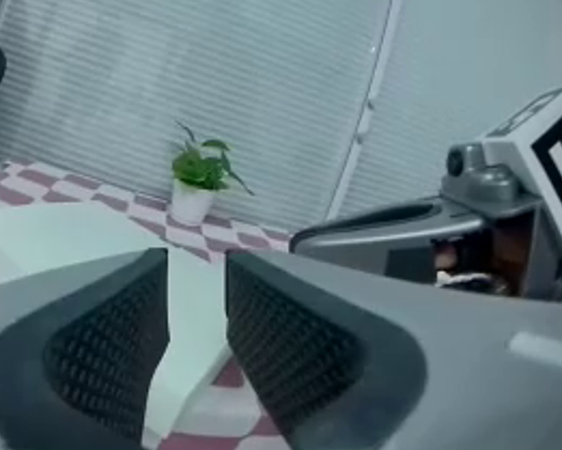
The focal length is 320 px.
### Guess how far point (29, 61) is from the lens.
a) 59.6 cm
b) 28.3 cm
a)

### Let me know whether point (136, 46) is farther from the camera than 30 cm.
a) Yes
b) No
a)

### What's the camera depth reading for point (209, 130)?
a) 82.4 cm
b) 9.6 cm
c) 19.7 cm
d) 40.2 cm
a)

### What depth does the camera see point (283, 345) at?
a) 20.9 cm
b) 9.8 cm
b)

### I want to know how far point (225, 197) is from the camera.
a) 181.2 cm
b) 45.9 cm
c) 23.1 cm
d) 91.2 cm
d)

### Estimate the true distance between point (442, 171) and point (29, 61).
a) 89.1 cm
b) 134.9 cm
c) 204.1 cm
b)

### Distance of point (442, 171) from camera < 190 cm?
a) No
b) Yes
b)

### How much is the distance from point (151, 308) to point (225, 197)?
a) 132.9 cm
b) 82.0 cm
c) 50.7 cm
b)

